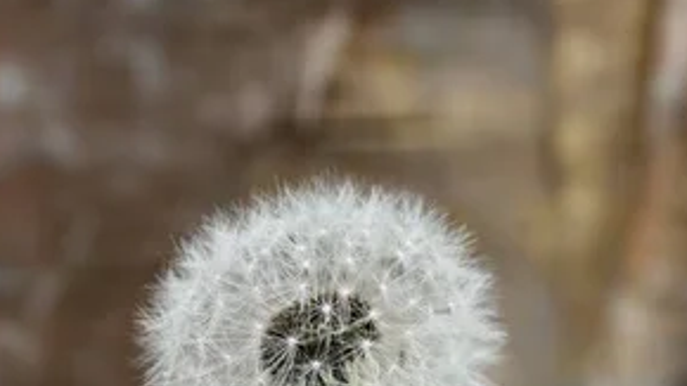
Any idea how far the fluffy white sphere at <318, 339> is from the spot at pixel <382, 271>? (in inches) Return JSON. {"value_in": 0.5}
depth from camera for the fluffy white sphere at <318, 339>
(in inches) Return JSON. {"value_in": 9.6}
The dark center of seed head at <318, 339> — depth? (in inches) Return JSON. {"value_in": 9.6}
Roughly how far is the spot at pixel <363, 325> from the spot at pixel <446, 363> in the actual scene? (in inches) Return JSON. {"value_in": 0.6}
Can you tell how far the spot at pixel <382, 271> is from the camera? (in inches) Return JSON. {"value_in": 9.8}
From this vantage point, how far off is the spot at pixel <446, 363>? (in inches) Return JSON. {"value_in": 10.0}
